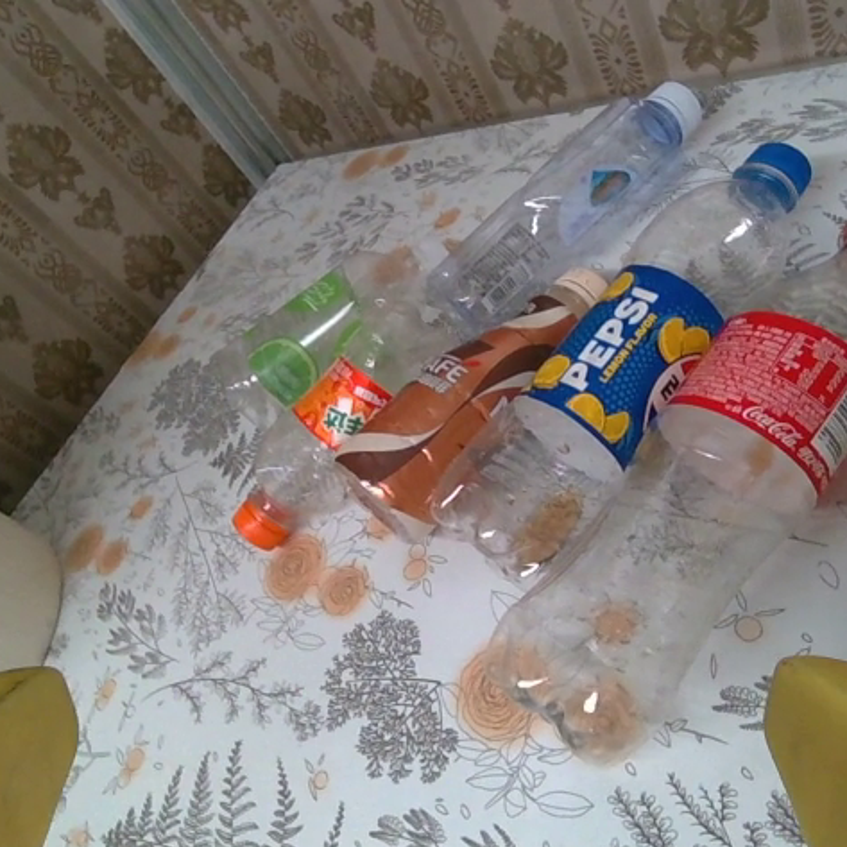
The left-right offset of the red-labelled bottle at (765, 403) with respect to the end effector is 4.6 inches right.
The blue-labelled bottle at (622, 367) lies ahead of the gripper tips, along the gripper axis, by 7.5 inches.
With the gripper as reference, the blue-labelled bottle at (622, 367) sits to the right.
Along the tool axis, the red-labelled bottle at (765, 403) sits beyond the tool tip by 5.6 inches.
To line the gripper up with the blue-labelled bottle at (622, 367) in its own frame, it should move 3.3 inches right and 0.9 inches down.
